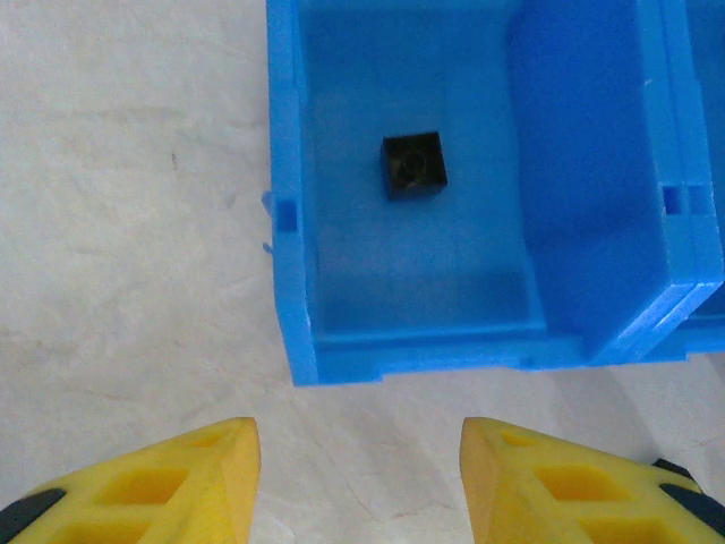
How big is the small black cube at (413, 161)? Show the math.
True span ≈ 3.4 cm
Edge pixels: (410, 135), (418, 196)
Span in pixels = √((418 − 410)² + (196 − 135)²) = 62 px
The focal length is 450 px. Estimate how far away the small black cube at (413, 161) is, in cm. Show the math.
Distance = focal length × true span ÷ span in pixels = 450 × 3.4 ÷ 62 = 24.7 cm
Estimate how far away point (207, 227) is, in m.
0.261
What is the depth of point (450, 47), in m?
0.281
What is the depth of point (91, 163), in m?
0.261
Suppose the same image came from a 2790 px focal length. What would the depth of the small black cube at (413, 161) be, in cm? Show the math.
Distance = focal length × true span ÷ span in pixels = 2790 × 3.4 ÷ 62 = 153.0 cm
